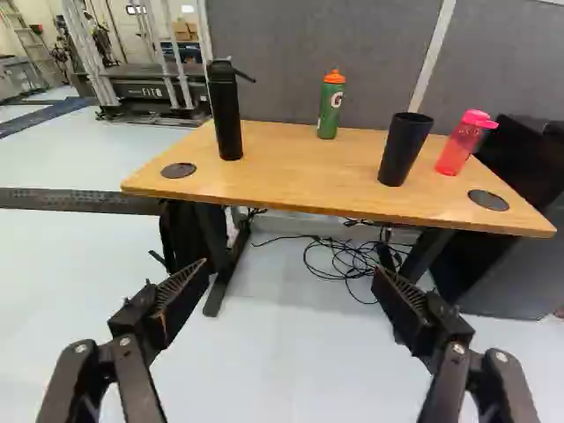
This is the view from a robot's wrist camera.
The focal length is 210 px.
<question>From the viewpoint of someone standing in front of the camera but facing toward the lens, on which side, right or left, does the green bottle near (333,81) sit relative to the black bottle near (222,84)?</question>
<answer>left</answer>
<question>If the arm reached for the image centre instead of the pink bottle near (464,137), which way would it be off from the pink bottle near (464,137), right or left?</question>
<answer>left</answer>
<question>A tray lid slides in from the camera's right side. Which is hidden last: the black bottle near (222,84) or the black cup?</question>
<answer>the black bottle</answer>
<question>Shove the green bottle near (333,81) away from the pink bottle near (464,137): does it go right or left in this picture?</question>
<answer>left</answer>
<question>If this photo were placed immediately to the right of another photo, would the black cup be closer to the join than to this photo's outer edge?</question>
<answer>no</answer>
